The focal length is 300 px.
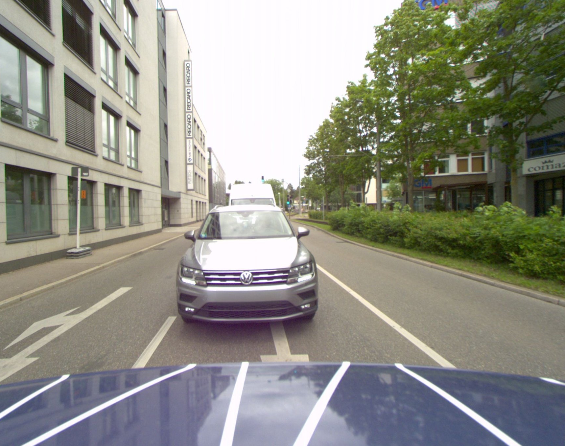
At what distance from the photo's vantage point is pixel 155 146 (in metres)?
19.2

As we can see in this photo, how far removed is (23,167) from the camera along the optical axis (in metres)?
7.35

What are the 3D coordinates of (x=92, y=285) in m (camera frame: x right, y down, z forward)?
(-4.63, 1.51, 6.77)

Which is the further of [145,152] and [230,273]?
[145,152]

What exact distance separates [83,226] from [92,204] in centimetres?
109

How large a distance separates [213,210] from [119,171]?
4207 centimetres

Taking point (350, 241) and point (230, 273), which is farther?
point (350, 241)

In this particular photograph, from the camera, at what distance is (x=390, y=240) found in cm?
1115

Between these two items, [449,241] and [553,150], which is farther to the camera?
[553,150]

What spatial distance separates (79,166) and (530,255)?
13.1m

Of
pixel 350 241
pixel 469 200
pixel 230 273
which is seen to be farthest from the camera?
pixel 469 200

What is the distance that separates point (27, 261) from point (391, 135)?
2190 centimetres

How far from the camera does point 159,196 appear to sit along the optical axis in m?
20.1

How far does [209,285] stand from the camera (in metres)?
3.23

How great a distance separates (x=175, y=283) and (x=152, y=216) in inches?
646

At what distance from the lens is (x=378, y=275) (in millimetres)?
7991

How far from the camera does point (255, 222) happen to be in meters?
5.08

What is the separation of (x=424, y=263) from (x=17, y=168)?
37.9 feet

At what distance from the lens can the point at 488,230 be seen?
7970 mm

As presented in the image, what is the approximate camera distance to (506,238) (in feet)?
23.4

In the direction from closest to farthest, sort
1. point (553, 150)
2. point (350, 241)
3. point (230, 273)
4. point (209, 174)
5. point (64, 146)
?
1. point (230, 273)
2. point (64, 146)
3. point (350, 241)
4. point (553, 150)
5. point (209, 174)

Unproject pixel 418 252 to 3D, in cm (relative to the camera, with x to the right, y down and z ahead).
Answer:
(427, 94, 1037)

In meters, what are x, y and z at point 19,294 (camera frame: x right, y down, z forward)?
(-5.47, 1.49, 5.59)
